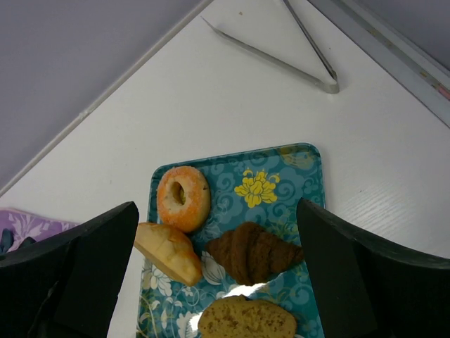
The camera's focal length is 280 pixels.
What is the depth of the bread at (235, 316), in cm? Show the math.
True size ≈ 10.4 cm
Edges: (201, 316), (293, 316)
Size in the image = 293 - 201 = 92 px
Distance from the camera = focal length × true size / size in the image = 280 × 10.4 / 92 = 31.7 cm
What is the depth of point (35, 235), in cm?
55.7
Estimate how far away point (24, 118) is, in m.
0.589
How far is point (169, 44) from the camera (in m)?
0.546
